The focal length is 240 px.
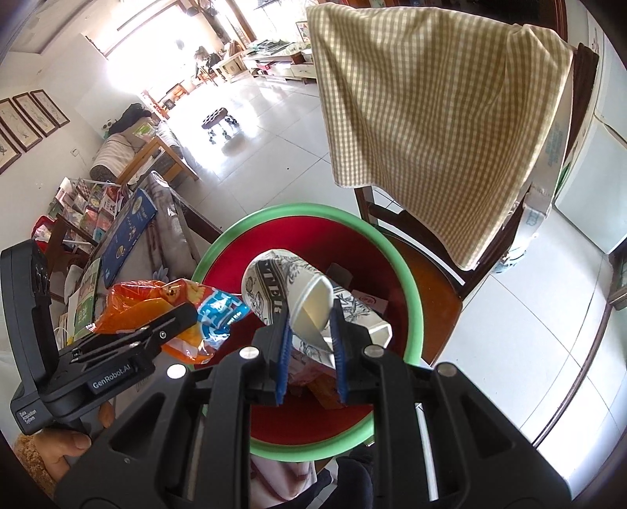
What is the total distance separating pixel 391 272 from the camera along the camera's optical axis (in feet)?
0.659

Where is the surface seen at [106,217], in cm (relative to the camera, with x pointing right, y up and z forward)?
(-138.6, 18.6, 117.6)

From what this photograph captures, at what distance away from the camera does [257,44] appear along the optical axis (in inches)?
98.03

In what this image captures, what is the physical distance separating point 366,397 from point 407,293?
0.420 feet

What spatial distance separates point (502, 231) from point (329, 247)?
0.256 m

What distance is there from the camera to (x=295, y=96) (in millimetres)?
2113

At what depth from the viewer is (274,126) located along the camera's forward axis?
193.6 cm

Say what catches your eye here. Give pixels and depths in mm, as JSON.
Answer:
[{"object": "red bin", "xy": [407, 275], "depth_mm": 183}, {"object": "crumpled printed paper cup", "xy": [274, 289], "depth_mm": 137}]

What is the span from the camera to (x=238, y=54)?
3.102 meters

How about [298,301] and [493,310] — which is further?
[493,310]

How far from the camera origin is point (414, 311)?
0.547ft

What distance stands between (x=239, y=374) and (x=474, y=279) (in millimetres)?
482

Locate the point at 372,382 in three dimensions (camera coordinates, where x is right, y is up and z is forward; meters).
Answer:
(0.020, -0.044, 0.066)

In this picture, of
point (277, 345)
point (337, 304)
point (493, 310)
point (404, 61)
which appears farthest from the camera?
point (493, 310)

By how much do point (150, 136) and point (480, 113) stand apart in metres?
3.384

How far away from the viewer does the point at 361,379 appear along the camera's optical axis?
6.8cm

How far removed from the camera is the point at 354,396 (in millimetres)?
64

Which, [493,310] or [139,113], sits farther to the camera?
[139,113]
